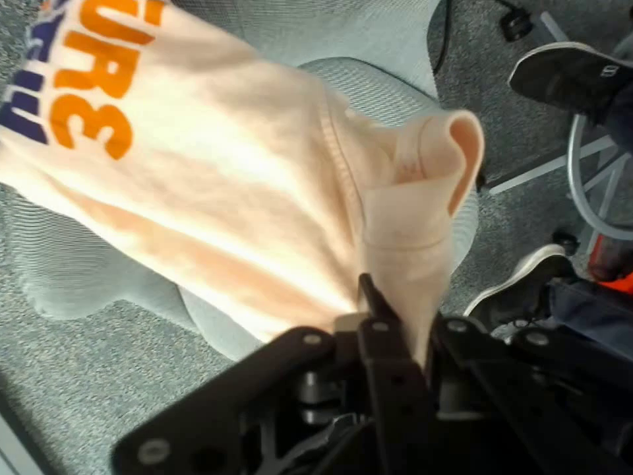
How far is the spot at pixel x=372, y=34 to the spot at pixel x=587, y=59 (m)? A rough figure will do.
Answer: Estimated: 0.69 m.
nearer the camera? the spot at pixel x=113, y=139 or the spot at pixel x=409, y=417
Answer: The spot at pixel x=409, y=417.
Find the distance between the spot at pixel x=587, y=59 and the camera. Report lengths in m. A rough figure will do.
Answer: About 1.00 m from the camera.
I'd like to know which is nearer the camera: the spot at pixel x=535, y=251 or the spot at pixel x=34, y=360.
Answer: The spot at pixel x=34, y=360 is closer to the camera.
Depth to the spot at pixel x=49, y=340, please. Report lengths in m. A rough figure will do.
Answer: About 1.06 m from the camera.
